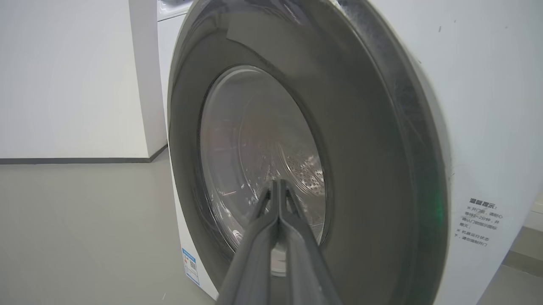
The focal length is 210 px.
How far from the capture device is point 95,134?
3.953 feet

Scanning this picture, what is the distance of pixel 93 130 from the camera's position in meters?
1.199
